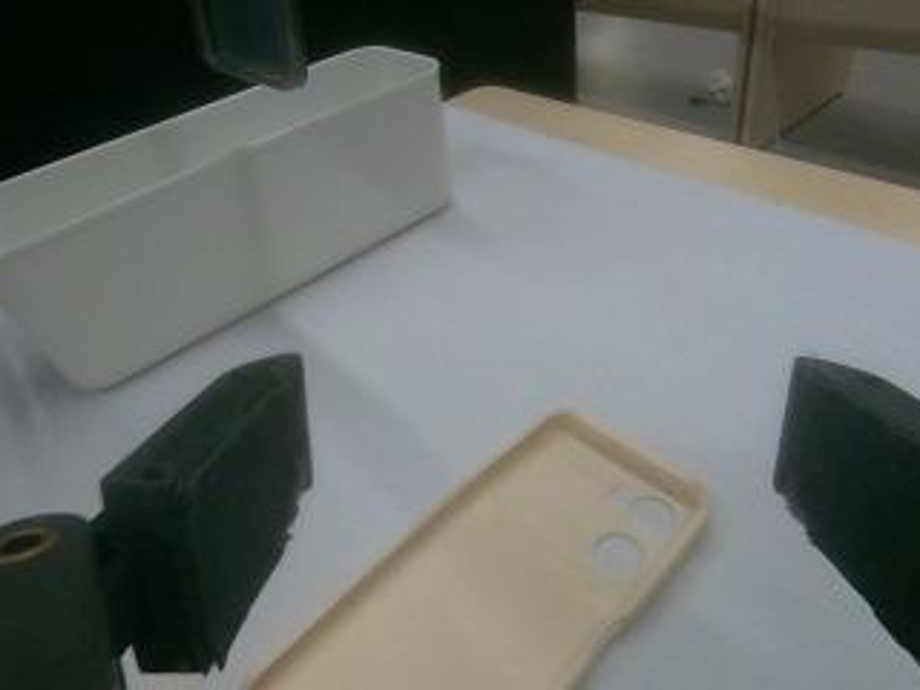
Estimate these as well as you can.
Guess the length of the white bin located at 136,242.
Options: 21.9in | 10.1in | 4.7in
10.1in

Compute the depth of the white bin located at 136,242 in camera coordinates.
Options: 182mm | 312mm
312mm

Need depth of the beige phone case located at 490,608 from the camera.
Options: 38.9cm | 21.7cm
21.7cm

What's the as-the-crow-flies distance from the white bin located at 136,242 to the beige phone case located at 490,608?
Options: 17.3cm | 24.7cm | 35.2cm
24.7cm

